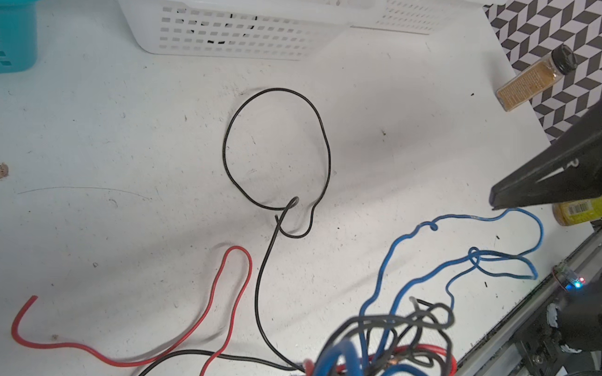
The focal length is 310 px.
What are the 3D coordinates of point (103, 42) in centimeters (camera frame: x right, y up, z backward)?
(-19.1, 13.0, -31.6)

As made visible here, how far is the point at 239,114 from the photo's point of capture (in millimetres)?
351

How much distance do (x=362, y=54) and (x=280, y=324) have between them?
0.372 m

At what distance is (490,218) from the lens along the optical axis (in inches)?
18.38

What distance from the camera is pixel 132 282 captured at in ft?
0.823

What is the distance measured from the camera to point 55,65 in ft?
0.951

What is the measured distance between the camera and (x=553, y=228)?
0.533 meters

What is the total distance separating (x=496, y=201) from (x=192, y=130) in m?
0.269

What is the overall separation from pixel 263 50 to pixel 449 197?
30.8cm

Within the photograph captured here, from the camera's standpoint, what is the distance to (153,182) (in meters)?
0.288

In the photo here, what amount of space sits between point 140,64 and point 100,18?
0.056m

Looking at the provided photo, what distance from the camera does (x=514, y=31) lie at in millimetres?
659

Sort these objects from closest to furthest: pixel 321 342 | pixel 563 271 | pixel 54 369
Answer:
pixel 54 369 < pixel 321 342 < pixel 563 271

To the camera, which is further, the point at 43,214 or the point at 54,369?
the point at 43,214

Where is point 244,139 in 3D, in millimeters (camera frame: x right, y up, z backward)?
(-59, 46, -342)

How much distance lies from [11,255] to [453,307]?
0.438 m

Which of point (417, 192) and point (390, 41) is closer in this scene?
point (417, 192)

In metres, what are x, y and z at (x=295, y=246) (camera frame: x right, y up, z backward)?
(-0.005, -0.059, -0.322)

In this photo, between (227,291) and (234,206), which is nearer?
(227,291)

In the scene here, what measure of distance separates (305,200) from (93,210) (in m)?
0.198

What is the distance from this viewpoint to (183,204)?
0.957 feet

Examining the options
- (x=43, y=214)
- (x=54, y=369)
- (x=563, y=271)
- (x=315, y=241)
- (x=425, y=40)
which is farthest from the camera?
(x=425, y=40)

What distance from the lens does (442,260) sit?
0.398m
